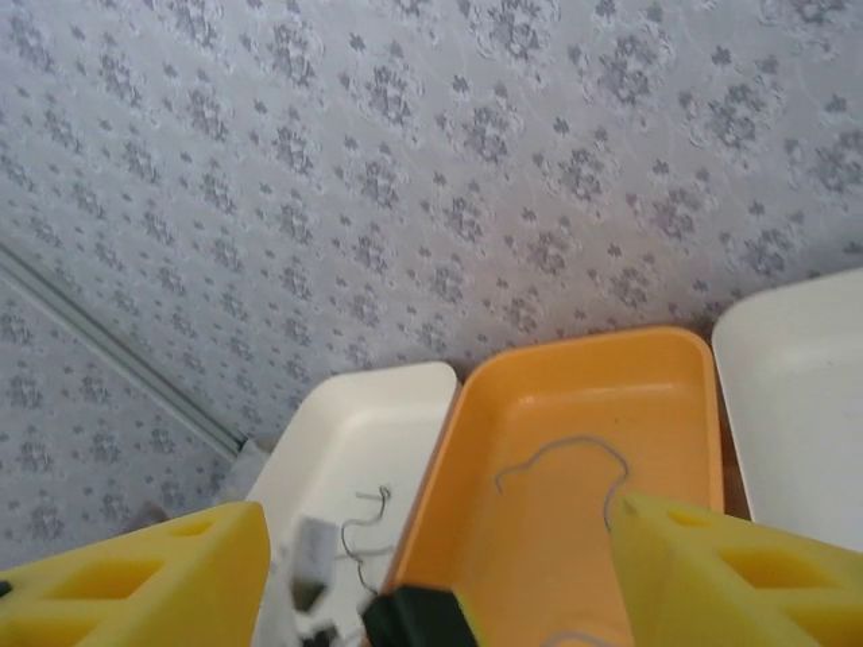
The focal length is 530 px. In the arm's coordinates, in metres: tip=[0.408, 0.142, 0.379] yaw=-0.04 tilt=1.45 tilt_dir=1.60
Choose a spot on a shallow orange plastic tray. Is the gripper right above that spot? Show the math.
Shallow orange plastic tray: at (519, 546)
Going straight down, the gripper lands: below the picture
Gap right in the picture ≈ -0.113 m
Gap up in the picture ≈ 0.229 m
Picture right, in the arm's axes = (cos(yaw), sin(yaw)) = (cos(-0.04), sin(-0.04)) = (0.999, -0.040)
Picture up, in the arm's axes = (-sin(yaw), cos(yaw)) = (0.040, 0.999)
Move = gap right × picture right + gap up × picture up = -0.113 × (0.999, -0.040) + 0.229 × (0.040, 0.999) = (-0.104, 0.233) m
New position = tip + move = (0.408, 0.142) + (-0.104, 0.233) = (0.304, 0.375) m
Length of the move = √((-0.104)² + 0.233²) = 0.255 m
Lined up (within 0.02 m)? 0.255 ≥ 0.02, so no
